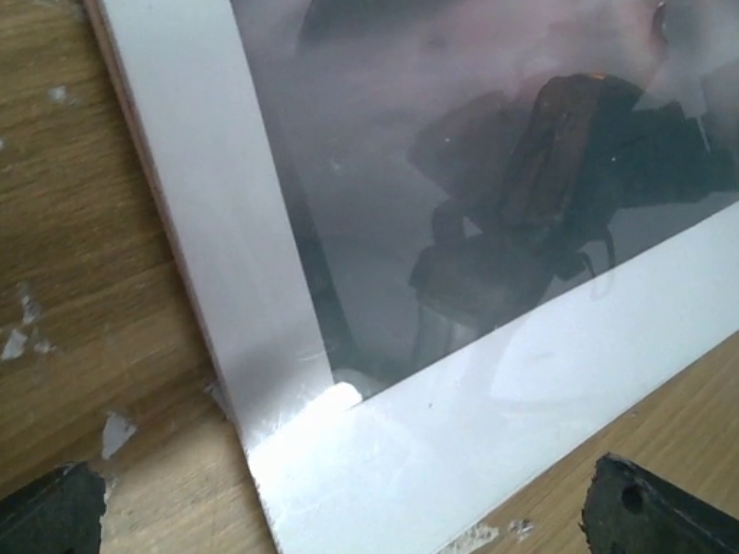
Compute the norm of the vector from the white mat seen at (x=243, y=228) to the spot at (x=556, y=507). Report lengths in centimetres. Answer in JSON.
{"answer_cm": 14.3}
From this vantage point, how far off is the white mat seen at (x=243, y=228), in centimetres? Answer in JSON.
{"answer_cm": 12.1}
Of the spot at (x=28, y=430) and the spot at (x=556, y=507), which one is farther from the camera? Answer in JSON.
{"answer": "spot at (x=556, y=507)"}
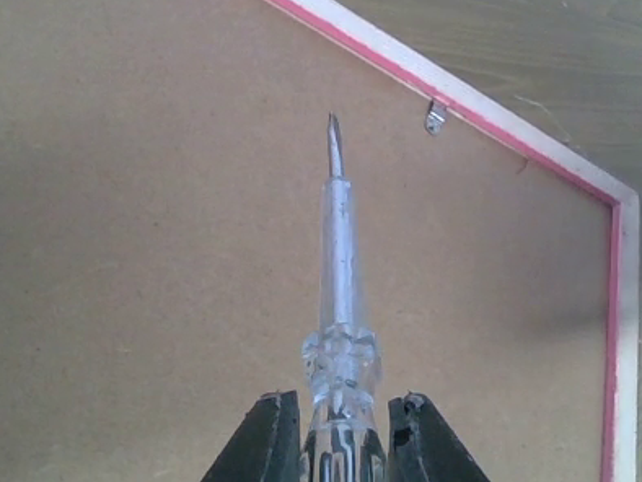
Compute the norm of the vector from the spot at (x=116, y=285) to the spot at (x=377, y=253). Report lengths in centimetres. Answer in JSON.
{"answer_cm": 10.1}
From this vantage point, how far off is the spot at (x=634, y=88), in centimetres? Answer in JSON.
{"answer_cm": 39.7}
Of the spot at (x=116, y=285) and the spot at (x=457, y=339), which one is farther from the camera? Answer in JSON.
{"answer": "spot at (x=457, y=339)"}
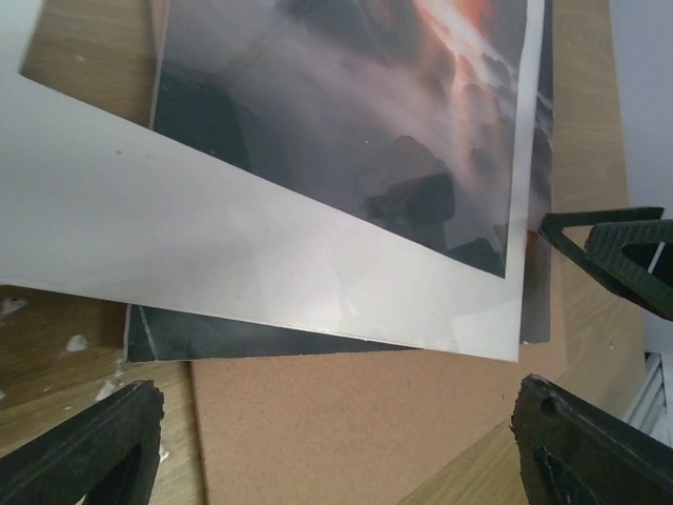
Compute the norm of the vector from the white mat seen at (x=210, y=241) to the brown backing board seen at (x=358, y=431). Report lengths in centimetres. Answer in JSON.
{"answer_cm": 10.2}
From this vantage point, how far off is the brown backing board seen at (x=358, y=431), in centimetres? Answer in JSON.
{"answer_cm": 17.4}
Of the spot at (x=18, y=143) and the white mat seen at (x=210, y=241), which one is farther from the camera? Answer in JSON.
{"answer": "white mat seen at (x=210, y=241)"}
